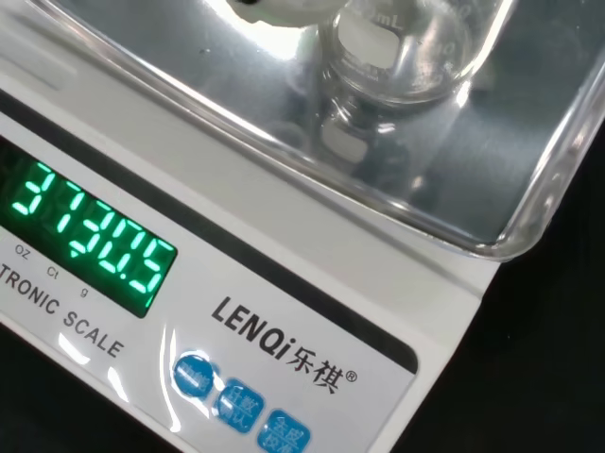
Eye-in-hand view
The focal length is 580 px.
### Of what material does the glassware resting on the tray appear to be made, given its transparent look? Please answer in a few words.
Clear glass or plastic

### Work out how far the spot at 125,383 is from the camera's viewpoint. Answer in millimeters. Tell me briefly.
Roughly 181 mm from the viewpoint.

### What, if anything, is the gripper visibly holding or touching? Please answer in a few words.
No gripper is clearly visible

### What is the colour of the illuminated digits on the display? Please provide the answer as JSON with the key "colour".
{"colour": "green"}

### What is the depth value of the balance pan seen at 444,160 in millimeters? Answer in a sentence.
That's 160 mm.

